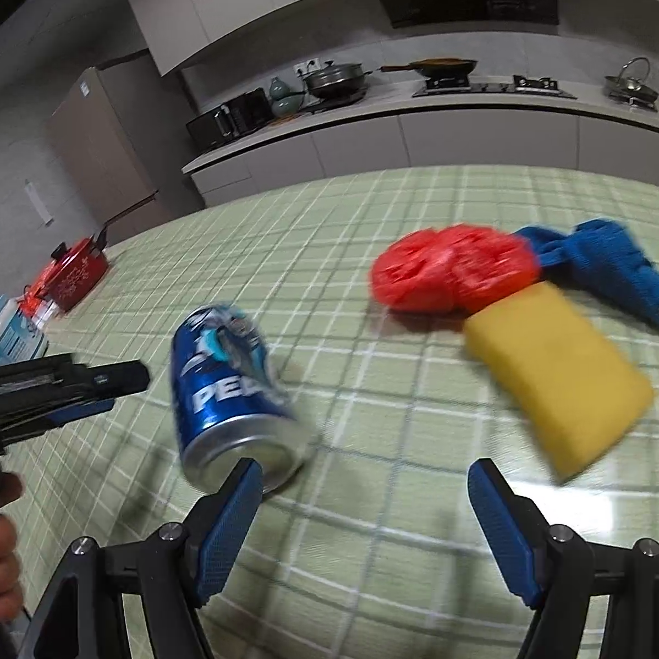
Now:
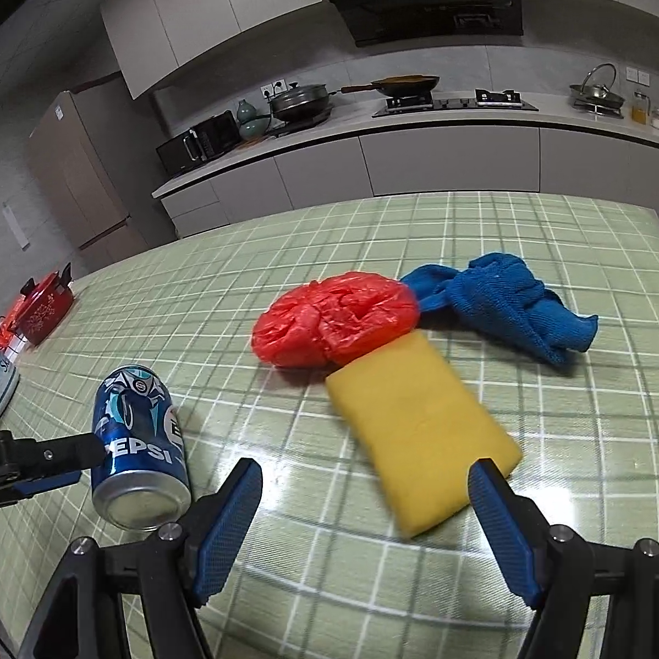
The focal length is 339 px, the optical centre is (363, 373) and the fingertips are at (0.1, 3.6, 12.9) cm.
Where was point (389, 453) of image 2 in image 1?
[549, 394]
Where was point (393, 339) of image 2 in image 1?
[522, 287]
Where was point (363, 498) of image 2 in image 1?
[515, 443]
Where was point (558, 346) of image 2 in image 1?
out of view
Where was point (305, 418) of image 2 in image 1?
[435, 364]
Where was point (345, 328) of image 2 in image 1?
[482, 271]
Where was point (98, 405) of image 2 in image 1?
[181, 347]
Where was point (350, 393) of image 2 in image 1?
[496, 335]
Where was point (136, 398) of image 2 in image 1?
[233, 338]
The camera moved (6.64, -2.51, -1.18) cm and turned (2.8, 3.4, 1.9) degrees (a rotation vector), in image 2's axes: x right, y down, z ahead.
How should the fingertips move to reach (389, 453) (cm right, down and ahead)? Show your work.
Same point in image 1: (549, 394)
Lens distortion: too large to triangulate
Depth by eye ≈ 15.6 cm
Right of the camera = (x − centre x) × depth / focal length = (389 − 363) × 15.6 / 339 = 1.2 cm
Down from the camera = (y − centre y) × depth / focal length = (453 − 373) × 15.6 / 339 = 3.7 cm
From the fingertips = (right, down, depth) − fingertips = (1.2, 3.7, 15.6) − (0.1, 3.6, 12.9) = (1.1, 0.1, 2.7) cm
If I closed now, would that point be between the fingertips? no
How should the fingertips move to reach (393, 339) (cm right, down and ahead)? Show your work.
Same point in image 1: (522, 287)
Lens distortion: too large to triangulate
Depth by eye ≈ 20.1 cm
Right of the camera = (x − centre x) × depth / focal length = (393 − 363) × 20.1 / 339 = 1.8 cm
Down from the camera = (y − centre y) × depth / focal length = (339 − 373) × 20.1 / 339 = -2.0 cm
From the fingertips = (right, down, depth) − fingertips = (1.8, -2.0, 20.1) − (0.1, 3.6, 12.9) = (1.7, -5.6, 7.2) cm
If I closed now, would that point be between the fingertips? no
